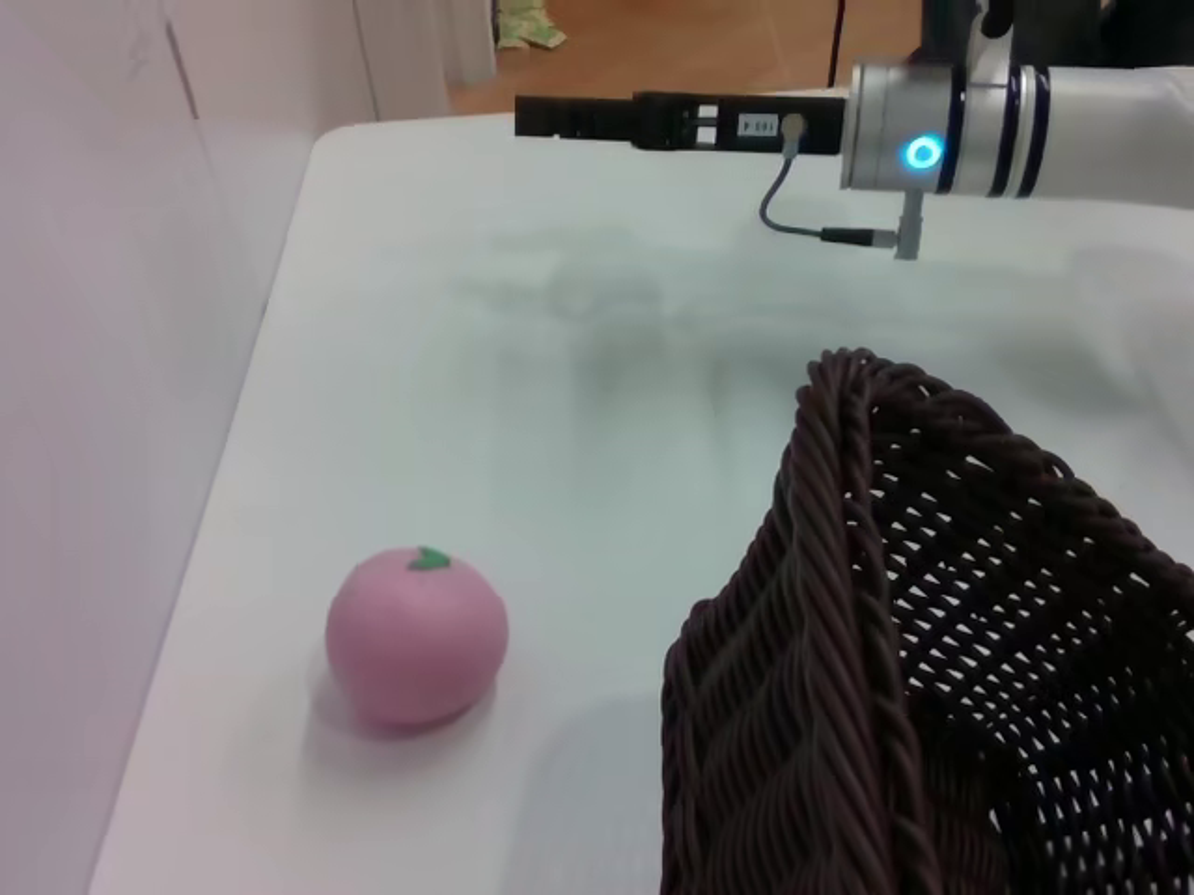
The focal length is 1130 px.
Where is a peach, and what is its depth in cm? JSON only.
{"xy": [416, 638], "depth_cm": 38.3}
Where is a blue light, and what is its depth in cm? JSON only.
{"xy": [922, 155], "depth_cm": 46.5}
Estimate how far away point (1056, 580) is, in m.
0.35
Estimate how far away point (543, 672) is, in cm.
43.0
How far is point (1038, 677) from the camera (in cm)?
36.9
